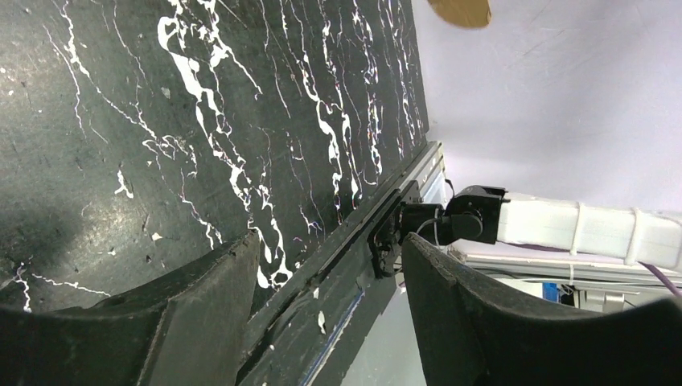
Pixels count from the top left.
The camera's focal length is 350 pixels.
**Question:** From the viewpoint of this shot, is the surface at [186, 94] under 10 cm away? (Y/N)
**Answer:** N

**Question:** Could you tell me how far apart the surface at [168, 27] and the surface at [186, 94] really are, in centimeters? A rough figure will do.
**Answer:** 4 cm

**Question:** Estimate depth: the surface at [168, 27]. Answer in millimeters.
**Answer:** 212 mm

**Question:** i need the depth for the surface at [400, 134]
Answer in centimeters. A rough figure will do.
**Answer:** 56 cm

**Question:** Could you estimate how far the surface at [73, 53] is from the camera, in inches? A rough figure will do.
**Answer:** 7 in

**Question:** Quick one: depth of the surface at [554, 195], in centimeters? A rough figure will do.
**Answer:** 69 cm

